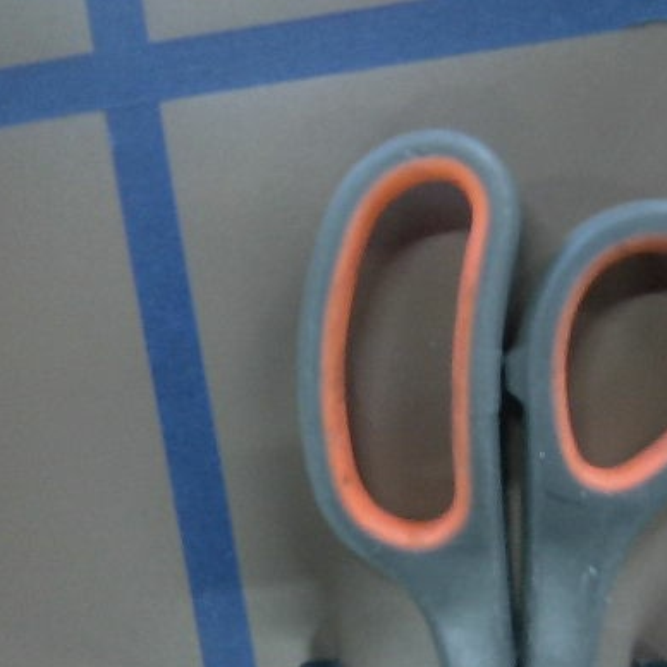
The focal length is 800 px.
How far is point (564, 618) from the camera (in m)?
0.136
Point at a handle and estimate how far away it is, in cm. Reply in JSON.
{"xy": [449, 557], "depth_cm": 13.5}
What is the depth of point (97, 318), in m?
0.145
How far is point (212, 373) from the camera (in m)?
0.145
